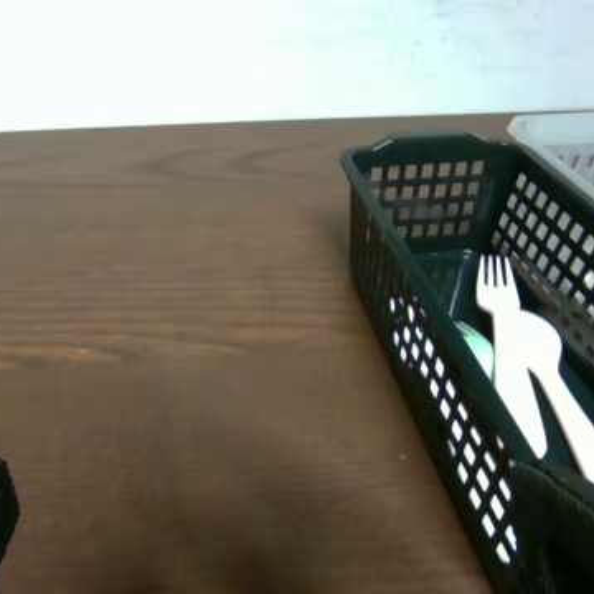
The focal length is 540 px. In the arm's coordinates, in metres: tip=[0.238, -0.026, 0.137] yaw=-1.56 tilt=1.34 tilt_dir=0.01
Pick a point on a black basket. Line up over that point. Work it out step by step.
Black basket: at (434, 363)
Spot straight below the gripper: below the picture
Error right in the picture ≈ 0.083 m
Error up in the picture ≈ 0.120 m
Picture right, in the arm's axes = (cos(yaw), sin(yaw)) = (cos(-1.56), sin(-1.56)) = (0.011, -1.000)
Picture up, in the arm's axes = (-sin(yaw), cos(yaw)) = (1.000, 0.011)
Move = error right × picture right + error up × picture up = 0.083 × (0.011, -1.000) + 0.120 × (1.000, 0.011) = (0.121, -0.082) m
Target = tip + move = (0.238, -0.026) + (0.121, -0.082) = (0.359, -0.108) m
Distance to move = √(0.121² + (-0.082)²) = 0.146 m
Lined up to begin with (within 0.02 m)? 0.146 ≥ 0.02, so no
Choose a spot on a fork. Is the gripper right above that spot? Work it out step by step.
Fork: at (507, 350)
Spot straight below the gripper: below the picture
Error right in the picture ≈ 0.148 m
Error up in the picture ≈ 0.170 m
Picture right, in the arm's axes = (cos(yaw), sin(yaw)) = (cos(-1.56), sin(-1.56)) = (0.011, -1.000)
Picture up, in the arm's axes = (-sin(yaw), cos(yaw)) = (1.000, 0.011)
Move = error right × picture right + error up × picture up = 0.148 × (0.011, -1.000) + 0.170 × (1.000, 0.011) = (0.172, -0.146) m
Target = tip + move = (0.238, -0.026) + (0.172, -0.146) = (0.410, -0.172) m
Distance to move = √(0.172² + (-0.146)²) = 0.226 m
Lined up (within 0.02 m)? 0.226 ≥ 0.02, so no
